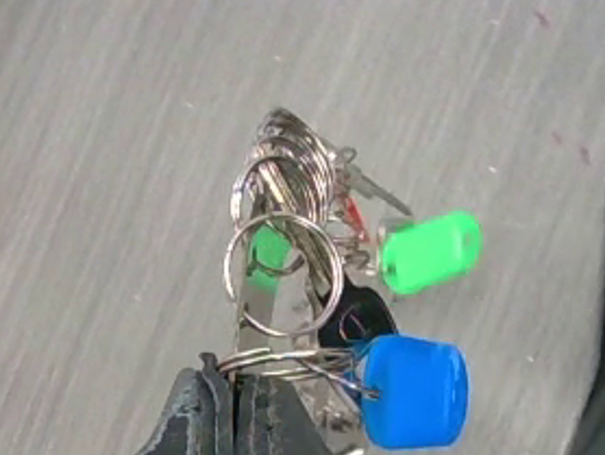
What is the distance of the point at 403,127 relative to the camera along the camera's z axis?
0.435m

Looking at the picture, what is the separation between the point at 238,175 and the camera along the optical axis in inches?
17.57

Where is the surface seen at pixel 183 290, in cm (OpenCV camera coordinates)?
(-6.1, 3.3, 43.7)

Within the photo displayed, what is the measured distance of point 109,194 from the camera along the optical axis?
45.8 centimetres

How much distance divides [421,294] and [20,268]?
0.215 m

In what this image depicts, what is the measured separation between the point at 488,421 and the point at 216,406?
29.5cm

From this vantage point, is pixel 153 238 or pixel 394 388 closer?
pixel 394 388

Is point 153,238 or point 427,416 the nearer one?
point 427,416

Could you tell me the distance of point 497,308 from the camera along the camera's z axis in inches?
15.94

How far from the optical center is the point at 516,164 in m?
0.419

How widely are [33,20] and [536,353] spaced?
13.03 inches

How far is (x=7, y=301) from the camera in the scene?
45.5cm

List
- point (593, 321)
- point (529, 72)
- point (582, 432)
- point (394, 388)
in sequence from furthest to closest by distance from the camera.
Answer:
point (529, 72) → point (593, 321) → point (582, 432) → point (394, 388)

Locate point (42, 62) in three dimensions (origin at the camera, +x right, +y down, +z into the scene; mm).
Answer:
(-148, -94, 485)

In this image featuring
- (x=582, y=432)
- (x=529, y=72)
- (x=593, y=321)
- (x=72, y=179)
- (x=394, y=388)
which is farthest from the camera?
(x=72, y=179)

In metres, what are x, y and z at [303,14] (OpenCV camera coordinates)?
(0.000, -0.112, 0.460)

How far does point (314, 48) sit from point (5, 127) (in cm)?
18.0

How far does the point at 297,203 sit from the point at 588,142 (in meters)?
0.288

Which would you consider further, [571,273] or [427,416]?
[571,273]

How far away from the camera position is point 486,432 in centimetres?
39.2

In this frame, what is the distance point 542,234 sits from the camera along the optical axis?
0.409 metres

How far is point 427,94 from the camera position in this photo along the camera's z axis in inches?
17.17

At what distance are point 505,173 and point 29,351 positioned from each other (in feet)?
0.857
